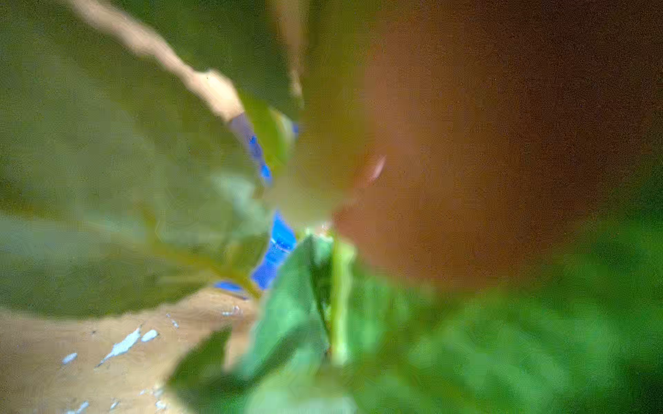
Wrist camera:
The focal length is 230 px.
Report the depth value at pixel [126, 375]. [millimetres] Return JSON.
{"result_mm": 107}

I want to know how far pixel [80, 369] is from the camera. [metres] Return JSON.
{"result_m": 0.10}

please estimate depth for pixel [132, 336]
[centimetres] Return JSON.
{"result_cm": 11}

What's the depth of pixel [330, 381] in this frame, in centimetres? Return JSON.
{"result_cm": 7}

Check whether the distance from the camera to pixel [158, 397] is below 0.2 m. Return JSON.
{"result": true}

